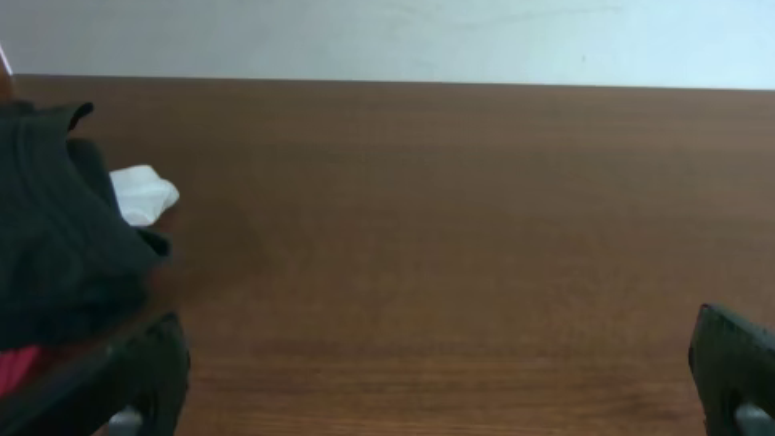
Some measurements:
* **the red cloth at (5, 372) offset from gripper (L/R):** 22.4cm to the left.
